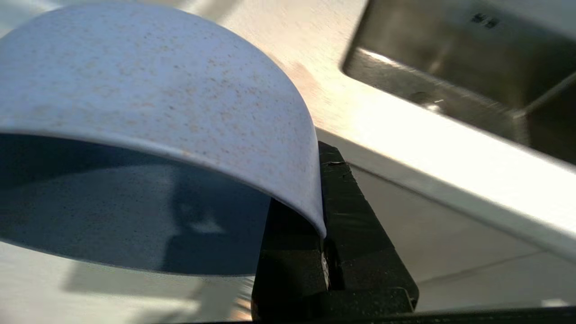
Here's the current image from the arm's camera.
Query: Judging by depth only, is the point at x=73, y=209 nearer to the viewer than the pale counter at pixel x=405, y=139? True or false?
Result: true
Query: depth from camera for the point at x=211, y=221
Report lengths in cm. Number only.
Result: 17.9
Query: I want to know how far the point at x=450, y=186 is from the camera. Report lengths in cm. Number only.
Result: 34.3
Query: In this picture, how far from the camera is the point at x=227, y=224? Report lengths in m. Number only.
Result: 0.177
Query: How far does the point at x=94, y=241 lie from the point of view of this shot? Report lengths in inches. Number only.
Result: 6.2
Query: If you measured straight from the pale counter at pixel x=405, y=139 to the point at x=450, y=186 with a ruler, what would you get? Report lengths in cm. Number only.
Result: 7.6
